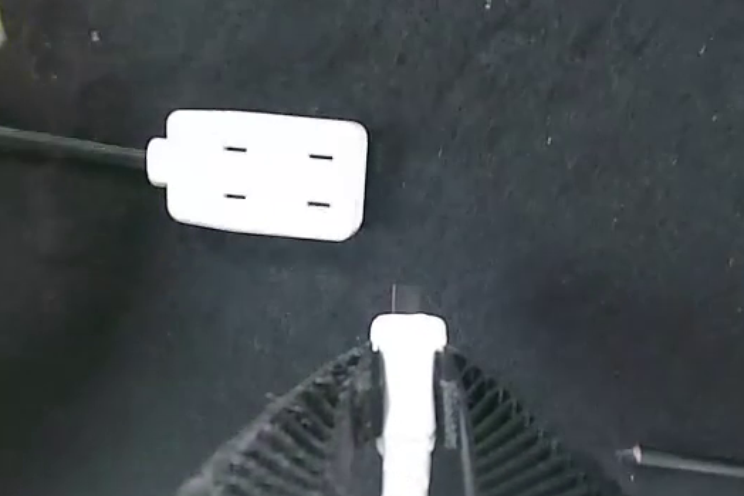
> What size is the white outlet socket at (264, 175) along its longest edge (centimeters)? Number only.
6
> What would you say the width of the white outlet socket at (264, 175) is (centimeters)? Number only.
3
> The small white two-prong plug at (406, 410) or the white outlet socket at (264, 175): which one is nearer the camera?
small white two-prong plug
